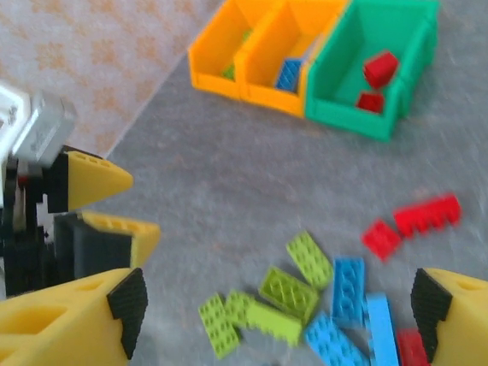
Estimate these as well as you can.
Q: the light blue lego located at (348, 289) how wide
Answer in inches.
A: Approximately 1.2 inches
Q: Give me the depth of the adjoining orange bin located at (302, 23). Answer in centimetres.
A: Approximately 55.7 centimetres
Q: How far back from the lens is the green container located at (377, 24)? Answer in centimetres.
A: Approximately 47.6 centimetres
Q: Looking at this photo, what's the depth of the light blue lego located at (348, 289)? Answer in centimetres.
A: Approximately 34.5 centimetres
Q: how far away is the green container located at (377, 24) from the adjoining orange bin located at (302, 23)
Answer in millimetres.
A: Approximately 133 millimetres
